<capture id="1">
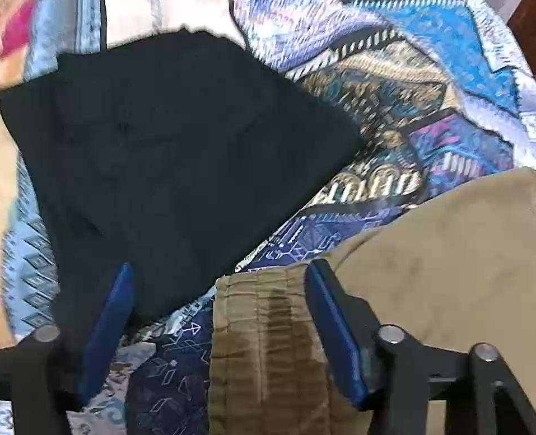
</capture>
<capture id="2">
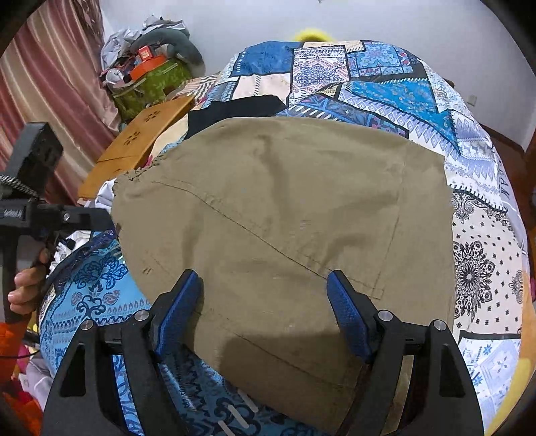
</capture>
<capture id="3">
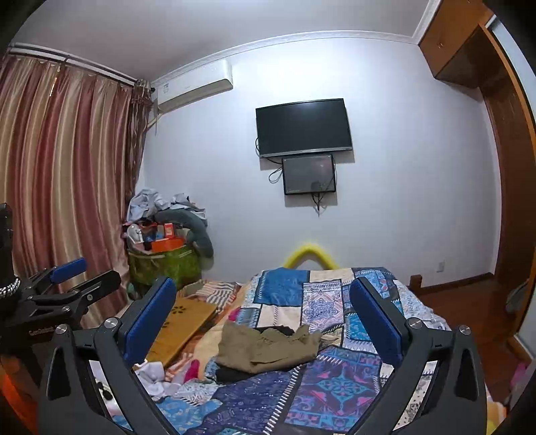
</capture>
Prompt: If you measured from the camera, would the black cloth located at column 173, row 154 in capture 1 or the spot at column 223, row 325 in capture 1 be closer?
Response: spot at column 223, row 325 in capture 1

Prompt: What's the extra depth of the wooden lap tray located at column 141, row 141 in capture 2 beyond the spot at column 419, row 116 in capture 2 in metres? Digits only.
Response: 0.318

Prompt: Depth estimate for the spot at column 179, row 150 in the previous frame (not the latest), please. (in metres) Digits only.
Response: 0.197

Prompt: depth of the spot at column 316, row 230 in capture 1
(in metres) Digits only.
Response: 0.210

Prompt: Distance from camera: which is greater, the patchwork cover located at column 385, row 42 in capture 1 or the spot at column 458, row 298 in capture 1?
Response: patchwork cover located at column 385, row 42 in capture 1

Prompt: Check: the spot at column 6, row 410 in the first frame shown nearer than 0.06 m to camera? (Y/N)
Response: N

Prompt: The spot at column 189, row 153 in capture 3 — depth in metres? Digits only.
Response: 1.807

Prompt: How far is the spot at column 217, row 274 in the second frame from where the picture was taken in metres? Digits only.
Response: 0.109

